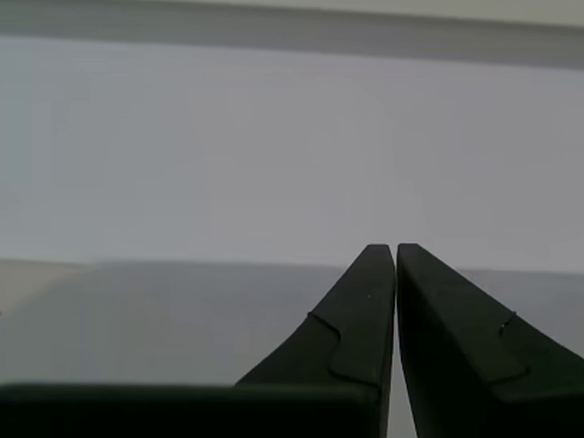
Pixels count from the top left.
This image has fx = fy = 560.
- Camera-wise, point (x=138, y=401) or point (x=461, y=341), which is closer?
- point (x=138, y=401)
- Depth to point (x=478, y=384), please. Use m.
- approximately 0.060 m
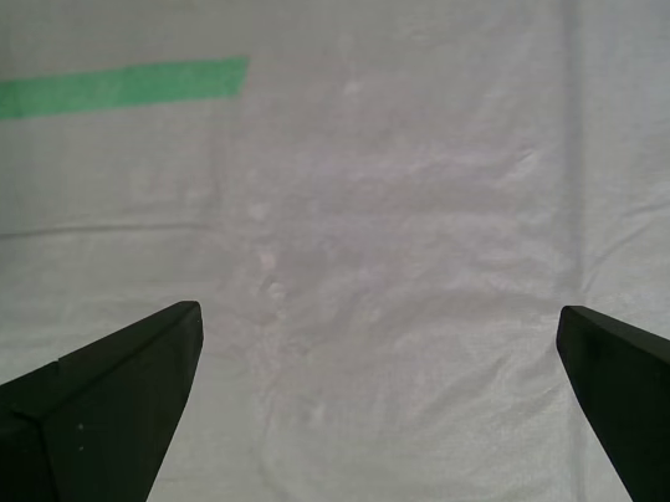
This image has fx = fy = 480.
- Depth to point (x=327, y=128), please. Use m.
- approximately 0.244 m
